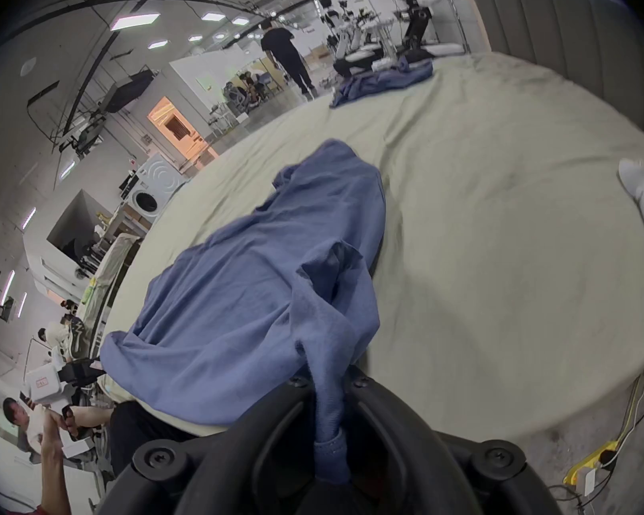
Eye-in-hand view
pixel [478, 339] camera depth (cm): 14.1
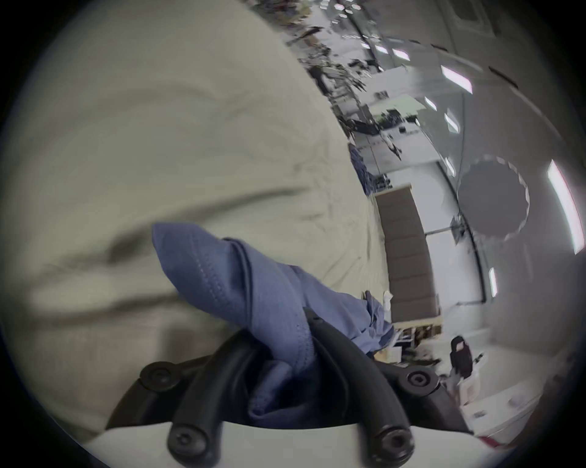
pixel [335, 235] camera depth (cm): 32.4
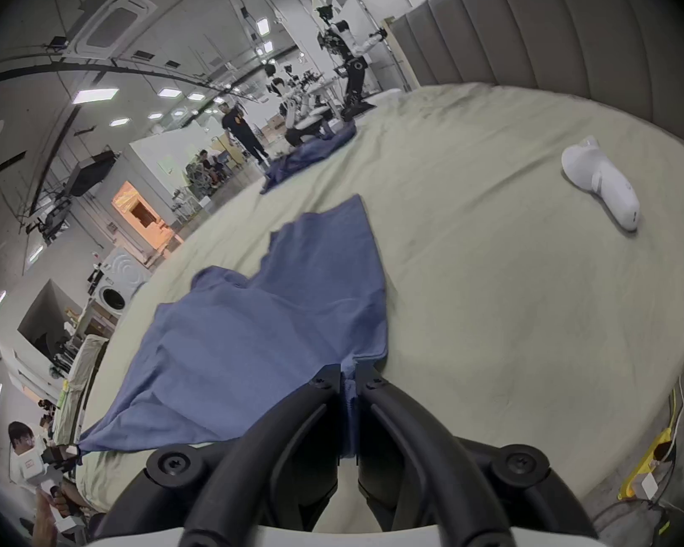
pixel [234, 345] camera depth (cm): 20.7
